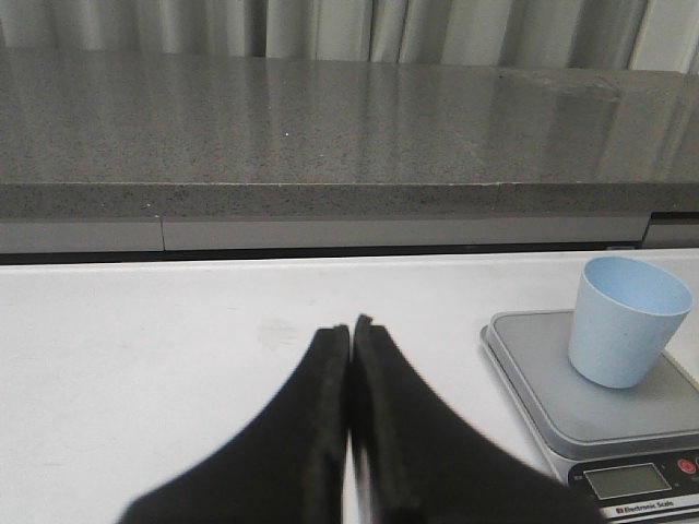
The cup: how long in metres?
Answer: about 0.098 m
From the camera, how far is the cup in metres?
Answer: about 0.390 m
